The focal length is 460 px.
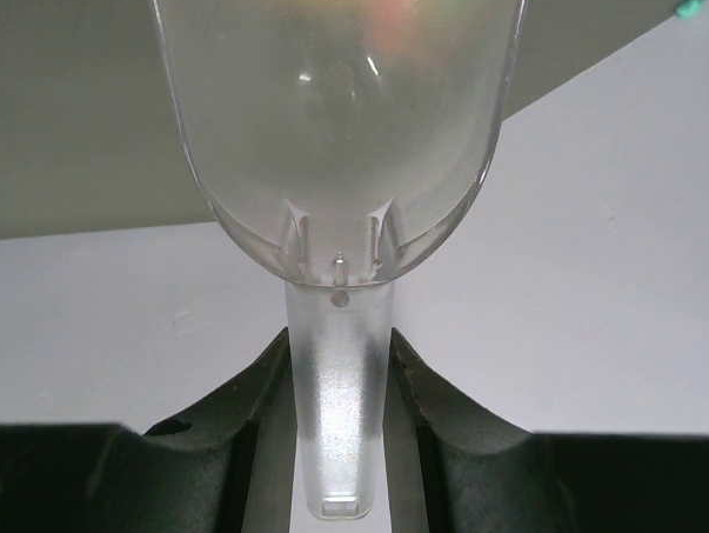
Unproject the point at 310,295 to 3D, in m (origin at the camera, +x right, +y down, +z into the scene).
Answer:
(-0.010, 0.007, 0.108)

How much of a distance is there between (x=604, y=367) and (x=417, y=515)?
2.002 feet

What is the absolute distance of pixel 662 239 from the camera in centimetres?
51.9

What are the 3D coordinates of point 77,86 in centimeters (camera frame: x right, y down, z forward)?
(-18.0, -11.7, 29.6)

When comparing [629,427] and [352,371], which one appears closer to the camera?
[352,371]

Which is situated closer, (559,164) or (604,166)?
(604,166)

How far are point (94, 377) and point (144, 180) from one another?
25.3cm

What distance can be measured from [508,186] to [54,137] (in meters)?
0.54

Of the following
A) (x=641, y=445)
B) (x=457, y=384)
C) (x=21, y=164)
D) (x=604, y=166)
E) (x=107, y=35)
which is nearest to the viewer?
(x=641, y=445)

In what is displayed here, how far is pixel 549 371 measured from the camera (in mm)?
638

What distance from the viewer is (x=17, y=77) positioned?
0.892ft

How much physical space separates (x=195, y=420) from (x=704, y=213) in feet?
1.91

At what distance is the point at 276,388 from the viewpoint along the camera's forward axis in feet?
0.31

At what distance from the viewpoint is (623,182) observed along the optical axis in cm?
54.0

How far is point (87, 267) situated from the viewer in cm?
57.1

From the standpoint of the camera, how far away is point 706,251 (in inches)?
19.34

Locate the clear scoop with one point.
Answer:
(336, 125)

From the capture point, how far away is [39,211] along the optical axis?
44.6cm
